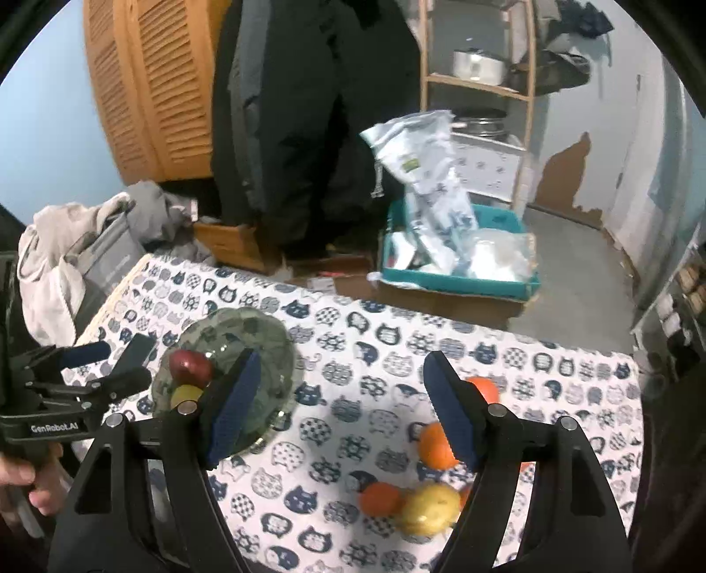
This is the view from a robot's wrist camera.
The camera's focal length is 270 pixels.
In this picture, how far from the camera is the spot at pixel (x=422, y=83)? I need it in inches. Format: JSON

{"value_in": 20.9}

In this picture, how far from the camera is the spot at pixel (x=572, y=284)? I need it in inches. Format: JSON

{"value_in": 35.6}

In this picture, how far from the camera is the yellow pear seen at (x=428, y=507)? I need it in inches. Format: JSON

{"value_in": 7.7}

